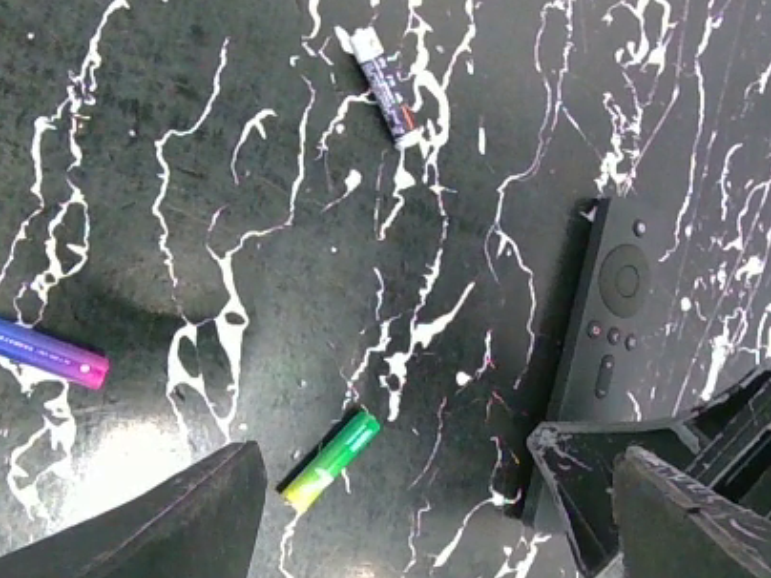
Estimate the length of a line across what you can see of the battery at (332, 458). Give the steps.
Physical span ~ 4.3 cm
Opposite edges: (290, 504), (372, 416)
Span in the image = sqrt((372 - 290)**2 + (504 - 416)**2) = 120 px
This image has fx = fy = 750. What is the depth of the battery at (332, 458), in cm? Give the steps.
Distance from the camera = focal length * physical span / span in the image = 750 * 4.3 / 120 = 26.9 cm
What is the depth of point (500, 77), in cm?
29.7
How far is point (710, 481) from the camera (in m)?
0.231
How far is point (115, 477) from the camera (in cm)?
23.8
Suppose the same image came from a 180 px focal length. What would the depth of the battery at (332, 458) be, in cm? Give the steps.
Distance from the camera = focal length * physical span / span in the image = 180 * 4.3 / 120 = 6.5 cm
